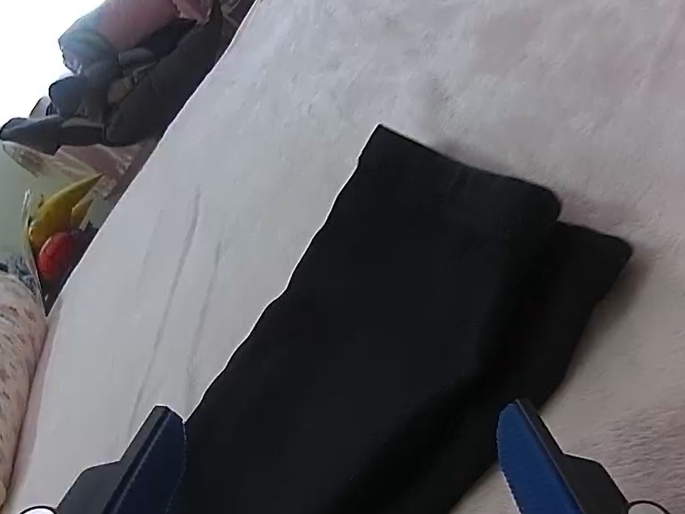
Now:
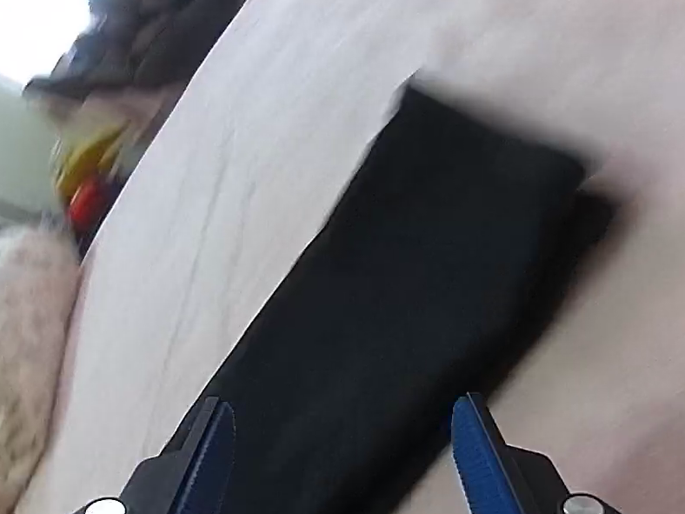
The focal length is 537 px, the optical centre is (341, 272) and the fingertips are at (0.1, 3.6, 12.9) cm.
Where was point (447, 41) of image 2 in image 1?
[429, 93]
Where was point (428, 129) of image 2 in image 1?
[401, 171]
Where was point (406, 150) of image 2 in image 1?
[376, 194]
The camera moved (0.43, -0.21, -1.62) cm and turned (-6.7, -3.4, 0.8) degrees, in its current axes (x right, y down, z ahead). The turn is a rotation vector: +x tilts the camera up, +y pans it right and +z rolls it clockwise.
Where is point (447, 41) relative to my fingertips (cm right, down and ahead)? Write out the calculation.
Match in image 1: (429, 93)
Lens distortion: too large to triangulate
Estimated depth ≈ 29.1 cm
Right of the camera ≈ 6.2 cm
Down from the camera ≈ -13.6 cm
From the fingertips = (right, down, depth) - fingertips = (6.2, -13.6, 29.1) - (0.1, 3.6, 12.9) = (6.1, -17.2, 16.2) cm
If I closed now, would that point be between the fingertips? no
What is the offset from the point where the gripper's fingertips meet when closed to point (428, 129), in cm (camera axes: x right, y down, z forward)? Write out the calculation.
Match in image 1: (401, 171)
Lens distortion: too large to triangulate
Estimated depth ≈ 24.5 cm
Right of the camera ≈ 4.1 cm
Down from the camera ≈ -6.8 cm
From the fingertips = (right, down, depth) - fingertips = (4.1, -6.8, 24.5) - (0.1, 3.6, 12.9) = (4.0, -10.4, 11.6) cm
If I closed now, would that point be between the fingertips? no
